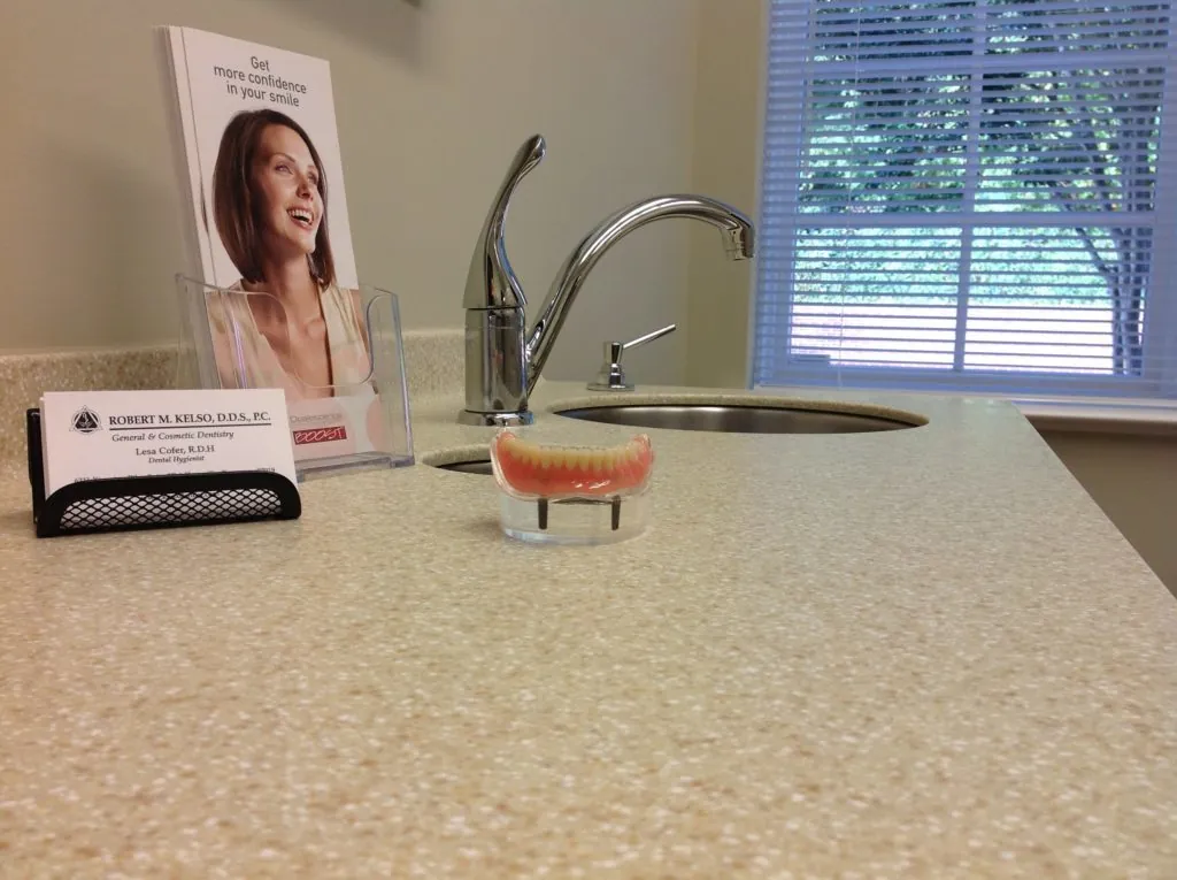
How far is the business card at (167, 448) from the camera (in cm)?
49.1
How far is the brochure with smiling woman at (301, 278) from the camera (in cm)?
64.5
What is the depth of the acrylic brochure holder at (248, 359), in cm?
65.5
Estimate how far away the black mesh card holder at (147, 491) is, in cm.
46.9
